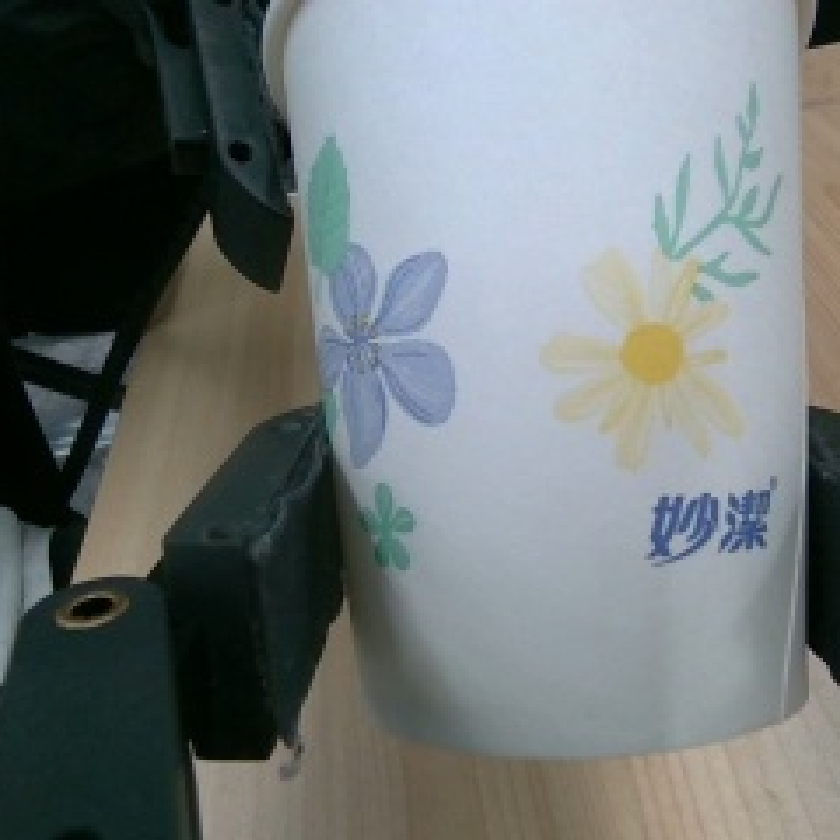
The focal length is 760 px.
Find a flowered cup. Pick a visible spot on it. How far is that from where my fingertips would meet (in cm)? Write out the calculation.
Where the fingertips would meet: pixel (555, 463), depth: about 11.2 cm
Flowered cup: pixel (544, 145), depth: about 6.5 cm
Forward = object depth - fingertip depth = 6.5 - 11.2 = -4.7 cm
Right of the fingertips: about -0.5 cm
Down from the fingertips: about -3.0 cm
Total distance = sqrt(forward^2 + right^2 + down^2) = sqrt((-4.7)^2 + (-0.5)^2 + (-3.0)^2) = 5.6 cm
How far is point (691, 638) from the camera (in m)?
0.07
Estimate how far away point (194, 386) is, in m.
0.35
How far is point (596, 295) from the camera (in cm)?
6.6
